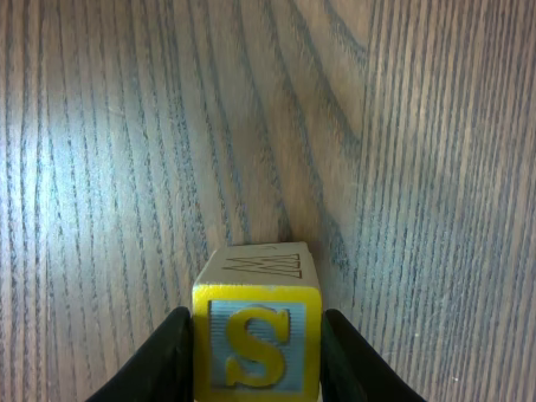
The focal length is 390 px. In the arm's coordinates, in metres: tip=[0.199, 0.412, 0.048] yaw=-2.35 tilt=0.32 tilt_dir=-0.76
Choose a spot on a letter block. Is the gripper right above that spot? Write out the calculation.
Letter block: at (253, 332)
Spot straight below the gripper: (266, 328)
Offset right in the image ≈ -0.003 m
Offset up in the image ≈ 0.004 m
Image right, in the arm's axes = (cos(yaw), sin(yaw)) = (cos(-2.35), sin(-2.35)) = (-0.703, -0.711)
Image up, in the arm's axes = (-sin(yaw), cos(yaw)) = (0.711, -0.703)
Move = offset right · image right + offset up · image up = -0.003 · (-0.703, -0.711) + 0.004 · (0.711, -0.703) = (0.005, -0.001) m
New position = tip + move = (0.199, 0.412) + (0.005, -0.001) = (0.204, 0.411) m
Length of the move = √(0.005² + (-0.001)²) = 0.005 m
Lined up (within 0.02 m)? 0.005 < 0.02, so yes
